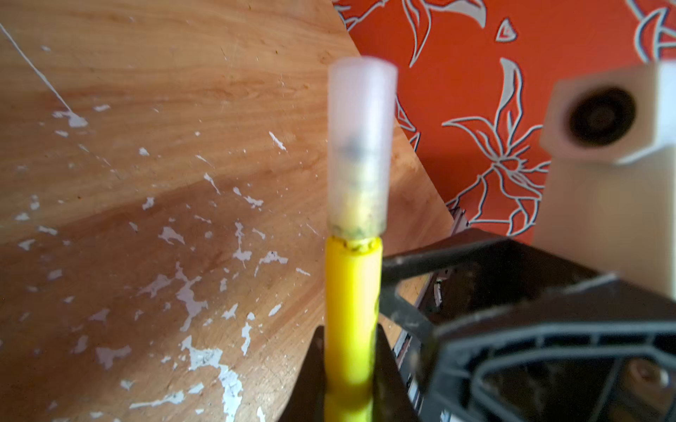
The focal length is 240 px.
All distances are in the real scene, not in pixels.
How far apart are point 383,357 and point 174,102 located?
0.921 feet

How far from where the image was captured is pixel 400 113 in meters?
0.667

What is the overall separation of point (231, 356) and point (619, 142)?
262 millimetres

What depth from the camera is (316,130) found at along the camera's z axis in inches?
14.47

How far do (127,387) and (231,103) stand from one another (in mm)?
257

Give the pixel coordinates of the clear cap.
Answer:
(360,146)

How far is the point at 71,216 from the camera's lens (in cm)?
16.2

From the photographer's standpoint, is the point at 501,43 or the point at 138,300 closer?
the point at 138,300

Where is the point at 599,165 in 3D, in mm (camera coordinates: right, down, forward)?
(111, -15, 103)

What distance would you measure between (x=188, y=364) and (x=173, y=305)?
0.136ft

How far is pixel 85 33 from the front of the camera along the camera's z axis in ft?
0.681

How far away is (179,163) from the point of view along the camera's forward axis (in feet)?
0.719

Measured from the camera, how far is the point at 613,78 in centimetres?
9.1

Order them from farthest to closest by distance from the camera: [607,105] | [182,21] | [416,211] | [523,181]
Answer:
[523,181], [416,211], [182,21], [607,105]

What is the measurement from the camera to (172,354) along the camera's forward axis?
0.170 meters

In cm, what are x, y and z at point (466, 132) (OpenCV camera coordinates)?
(30.5, -16.5, 59.3)

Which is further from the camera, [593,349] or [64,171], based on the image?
[64,171]

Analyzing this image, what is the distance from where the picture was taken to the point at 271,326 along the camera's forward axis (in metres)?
0.221
